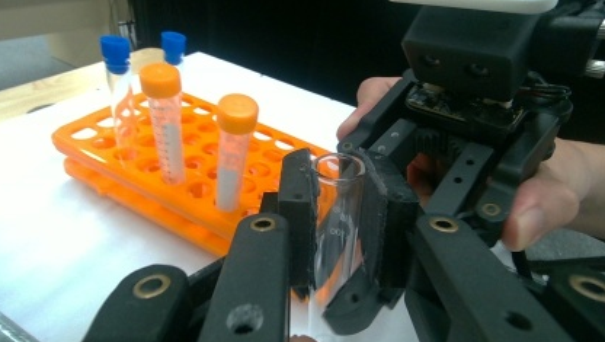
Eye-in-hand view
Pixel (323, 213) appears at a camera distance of 9.2 centimetres.
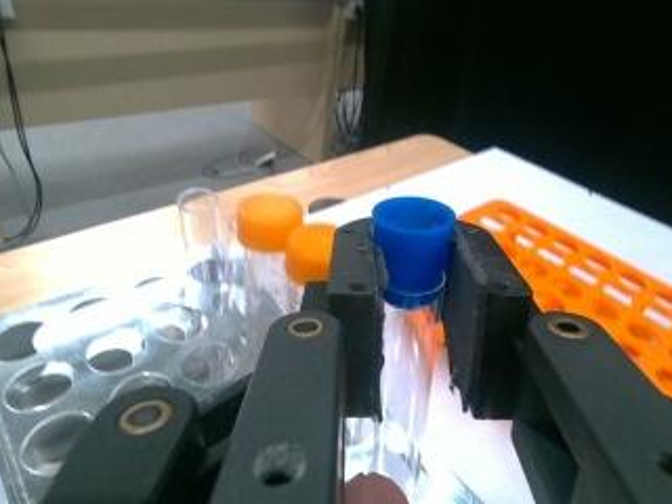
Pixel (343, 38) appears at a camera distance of 163.7 centimetres.
